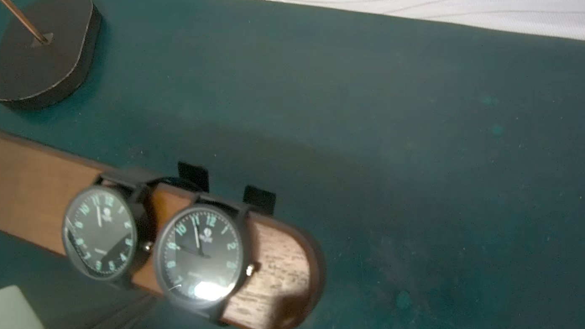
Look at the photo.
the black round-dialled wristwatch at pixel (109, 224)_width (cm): 4.1
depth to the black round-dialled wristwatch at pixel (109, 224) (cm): 12.4
